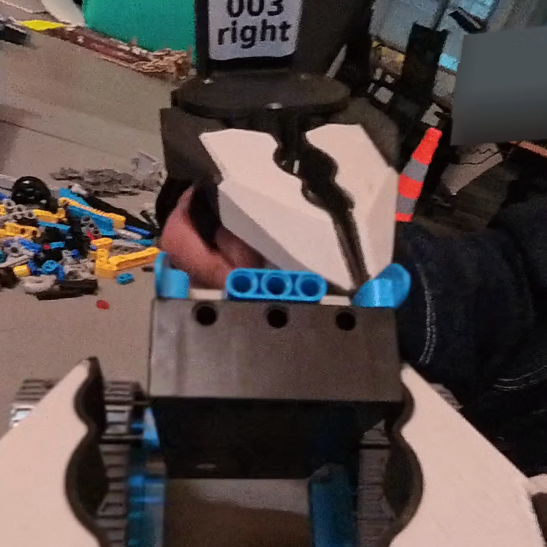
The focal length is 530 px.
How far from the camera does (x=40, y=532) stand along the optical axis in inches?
2.84

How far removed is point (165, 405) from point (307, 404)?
3.0 cm

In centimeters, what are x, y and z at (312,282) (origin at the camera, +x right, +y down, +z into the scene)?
(0.9, 0.4, 12.9)

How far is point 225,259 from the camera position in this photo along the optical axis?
0.222 m

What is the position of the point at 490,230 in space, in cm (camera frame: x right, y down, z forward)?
(18.4, -2.9, 48.1)

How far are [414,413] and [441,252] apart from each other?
13.00 inches

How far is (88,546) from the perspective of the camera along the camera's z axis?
2.75 inches

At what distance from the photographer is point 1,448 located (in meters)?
0.092

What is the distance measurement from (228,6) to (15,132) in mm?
459

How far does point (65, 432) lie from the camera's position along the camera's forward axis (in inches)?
3.82

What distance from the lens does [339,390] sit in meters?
0.108

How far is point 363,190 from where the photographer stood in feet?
0.589

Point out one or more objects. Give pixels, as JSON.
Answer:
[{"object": "model", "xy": [356, 275]}]

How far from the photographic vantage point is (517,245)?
0.456 meters
